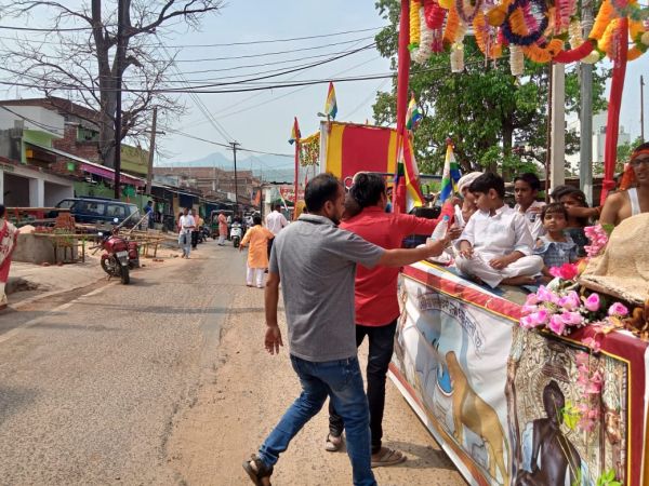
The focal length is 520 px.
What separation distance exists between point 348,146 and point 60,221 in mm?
8095

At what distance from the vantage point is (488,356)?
272 centimetres

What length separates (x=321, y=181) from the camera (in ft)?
9.36

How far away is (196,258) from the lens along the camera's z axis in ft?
60.7

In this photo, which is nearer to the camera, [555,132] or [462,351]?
[462,351]

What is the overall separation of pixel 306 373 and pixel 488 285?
116 centimetres

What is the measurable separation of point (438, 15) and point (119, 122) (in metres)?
21.2

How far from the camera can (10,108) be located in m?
29.8

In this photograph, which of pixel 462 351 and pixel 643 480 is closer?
pixel 643 480

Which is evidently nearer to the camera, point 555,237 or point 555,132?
point 555,237

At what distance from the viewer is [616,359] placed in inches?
71.8

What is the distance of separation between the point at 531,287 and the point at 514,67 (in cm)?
215

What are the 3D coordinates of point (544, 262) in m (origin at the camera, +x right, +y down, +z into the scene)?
(1.55, 0.14, 3.67)

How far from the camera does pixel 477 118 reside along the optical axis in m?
15.9

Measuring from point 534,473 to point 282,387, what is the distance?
2.92 meters

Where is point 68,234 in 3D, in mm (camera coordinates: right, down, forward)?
(-6260, -199, 12773)

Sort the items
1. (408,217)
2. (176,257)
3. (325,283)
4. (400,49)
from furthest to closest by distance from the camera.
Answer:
(176,257), (400,49), (408,217), (325,283)

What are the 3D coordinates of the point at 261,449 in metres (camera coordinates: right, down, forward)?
(-0.35, 1.15, 2.90)

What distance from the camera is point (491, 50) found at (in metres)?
4.16

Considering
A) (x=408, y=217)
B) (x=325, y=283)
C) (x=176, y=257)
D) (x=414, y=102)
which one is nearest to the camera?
(x=325, y=283)

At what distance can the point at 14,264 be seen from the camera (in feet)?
41.0

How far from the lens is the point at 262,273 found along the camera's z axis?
11164 mm

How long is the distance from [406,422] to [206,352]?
275cm
